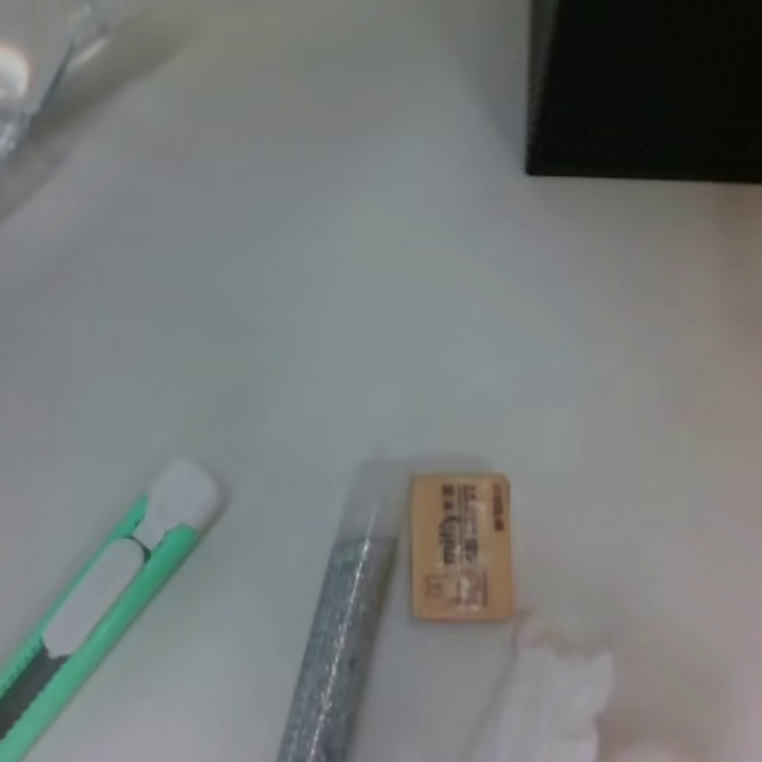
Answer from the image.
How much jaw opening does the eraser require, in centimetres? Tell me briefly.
Looks like 2.2 centimetres.
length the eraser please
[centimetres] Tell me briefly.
I make the eraser about 3.2 centimetres.
